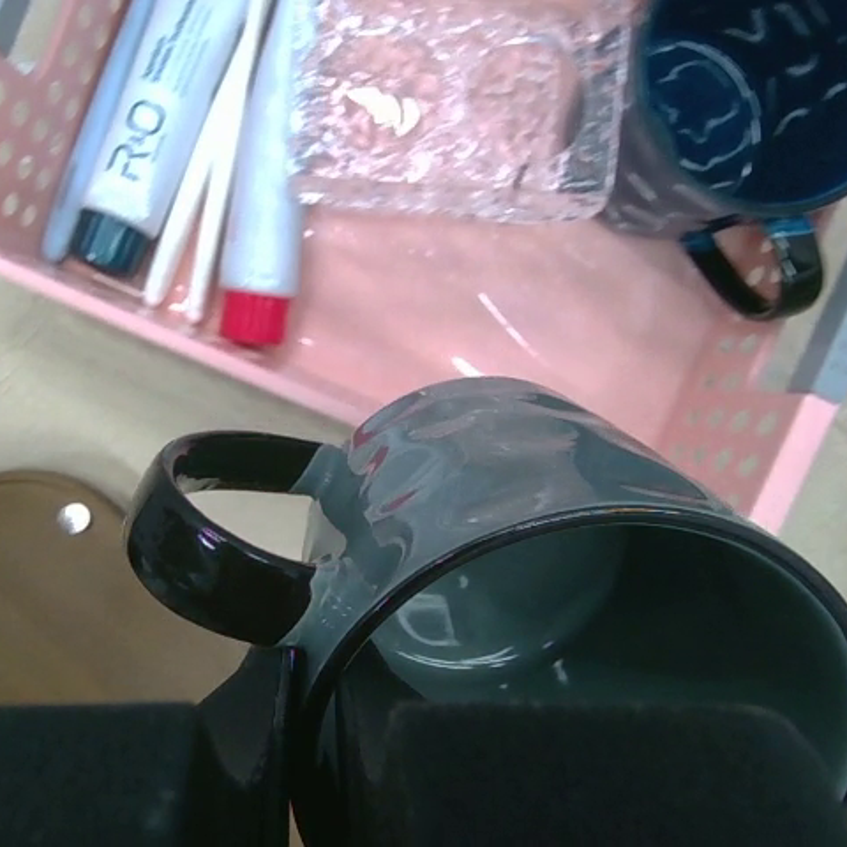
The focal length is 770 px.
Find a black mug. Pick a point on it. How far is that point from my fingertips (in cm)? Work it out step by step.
Where the fingertips would meet: at (317, 622), depth: about 14.6 cm
Black mug: at (526, 569), depth: about 17.1 cm
Ahead = object depth - fingertip depth = 17.1 - 14.6 = 2.5 cm
Right of the fingertips: about 4.6 cm
Down from the fingertips: about -0.6 cm
Straight-line distance = sqrt(ahead^2 + right^2 + down^2) = sqrt(2.5^2 + 4.6^2 + (-0.6)^2) = 5.3 cm
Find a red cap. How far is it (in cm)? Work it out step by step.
Pixel: (256, 313)
Edge pixels: (223, 316), (284, 323)
Span in pixels = sqrt((284 - 223)^2 + (323 - 316)^2) = 61 px
Physical span: about 2.4 cm
Distance from the camera = focal length * physical span / span in pixels = 770 * 2.4 / 61 = 30.3 cm
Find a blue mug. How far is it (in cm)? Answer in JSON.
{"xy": [775, 89], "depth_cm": 28.1}
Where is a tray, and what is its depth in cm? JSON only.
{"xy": [572, 307], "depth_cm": 31.8}
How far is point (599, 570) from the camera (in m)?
0.168
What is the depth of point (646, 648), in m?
0.155
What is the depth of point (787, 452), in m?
0.237
